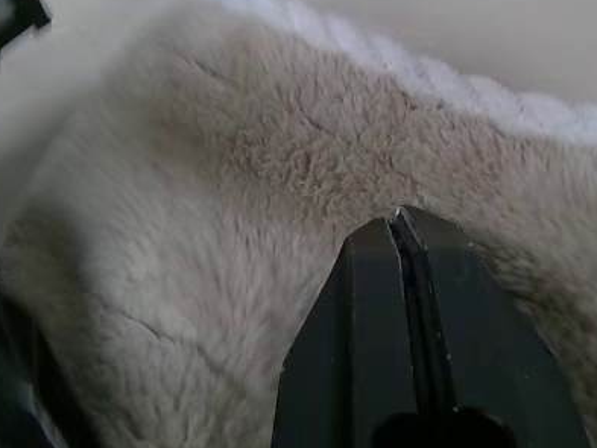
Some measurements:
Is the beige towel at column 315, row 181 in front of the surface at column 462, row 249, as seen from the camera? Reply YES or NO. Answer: NO
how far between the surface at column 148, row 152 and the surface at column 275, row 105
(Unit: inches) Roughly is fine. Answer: 1
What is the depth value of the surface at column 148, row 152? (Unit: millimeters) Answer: 123
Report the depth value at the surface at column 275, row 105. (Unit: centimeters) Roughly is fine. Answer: 12
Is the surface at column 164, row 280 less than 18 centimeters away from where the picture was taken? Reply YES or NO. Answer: YES
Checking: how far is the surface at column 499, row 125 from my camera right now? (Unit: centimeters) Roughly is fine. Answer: 10
